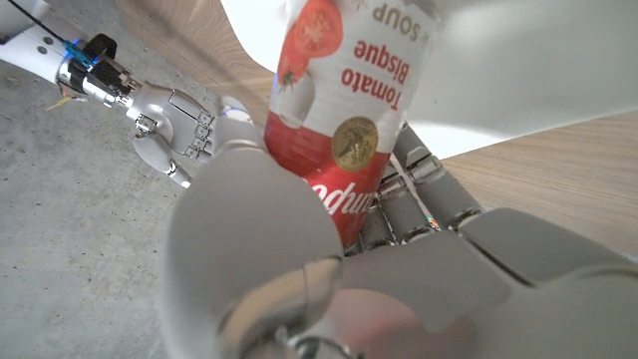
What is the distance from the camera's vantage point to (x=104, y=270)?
753mm

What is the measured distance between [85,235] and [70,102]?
0.37 meters

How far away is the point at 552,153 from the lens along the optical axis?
0.456 feet

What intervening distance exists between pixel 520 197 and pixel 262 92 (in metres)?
0.39

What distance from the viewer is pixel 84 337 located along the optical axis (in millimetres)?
773

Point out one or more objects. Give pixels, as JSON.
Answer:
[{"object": "plate", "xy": [518, 69]}, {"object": "can", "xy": [348, 119]}]

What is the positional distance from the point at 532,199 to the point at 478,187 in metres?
0.05

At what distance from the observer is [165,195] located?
0.80 m

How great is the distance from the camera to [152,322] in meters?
0.89

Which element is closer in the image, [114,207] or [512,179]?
[512,179]

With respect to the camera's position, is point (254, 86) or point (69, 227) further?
point (69, 227)

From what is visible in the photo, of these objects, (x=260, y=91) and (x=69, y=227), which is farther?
(x=69, y=227)

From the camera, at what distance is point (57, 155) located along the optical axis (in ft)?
2.03

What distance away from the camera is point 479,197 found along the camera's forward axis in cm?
26.1

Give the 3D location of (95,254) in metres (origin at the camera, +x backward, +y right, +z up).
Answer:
(-0.727, -0.740, -0.194)

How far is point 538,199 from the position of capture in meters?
0.19

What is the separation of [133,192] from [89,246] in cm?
20.0

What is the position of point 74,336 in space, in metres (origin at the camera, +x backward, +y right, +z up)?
(-0.755, -0.840, -0.459)
